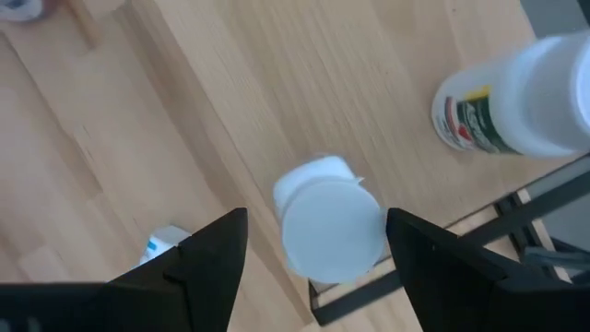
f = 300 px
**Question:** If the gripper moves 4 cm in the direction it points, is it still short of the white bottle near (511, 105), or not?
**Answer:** Nope.

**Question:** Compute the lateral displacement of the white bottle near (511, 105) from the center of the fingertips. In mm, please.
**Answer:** 78 mm right.

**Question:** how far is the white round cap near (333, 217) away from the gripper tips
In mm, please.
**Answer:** ~5 mm.

